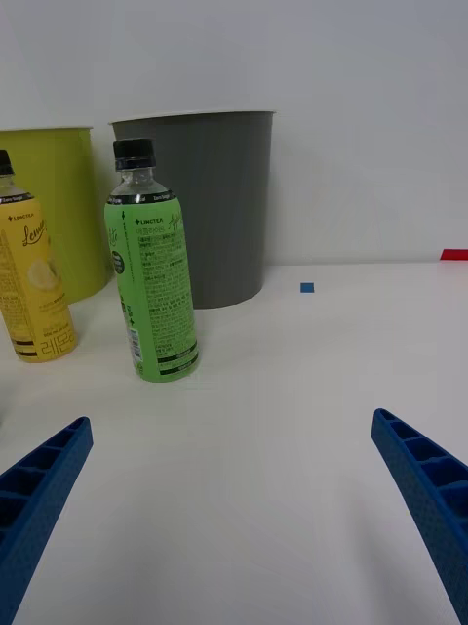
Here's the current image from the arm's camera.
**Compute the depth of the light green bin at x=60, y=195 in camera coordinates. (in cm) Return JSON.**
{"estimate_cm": 48.6}

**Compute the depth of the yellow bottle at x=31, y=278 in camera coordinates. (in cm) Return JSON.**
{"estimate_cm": 36.7}

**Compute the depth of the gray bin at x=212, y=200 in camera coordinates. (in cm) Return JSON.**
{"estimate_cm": 43.7}

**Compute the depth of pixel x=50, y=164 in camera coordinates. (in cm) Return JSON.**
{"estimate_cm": 46.2}

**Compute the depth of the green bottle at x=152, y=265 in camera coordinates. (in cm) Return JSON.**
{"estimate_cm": 30.8}

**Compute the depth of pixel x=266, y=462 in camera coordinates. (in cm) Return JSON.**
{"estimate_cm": 26.2}

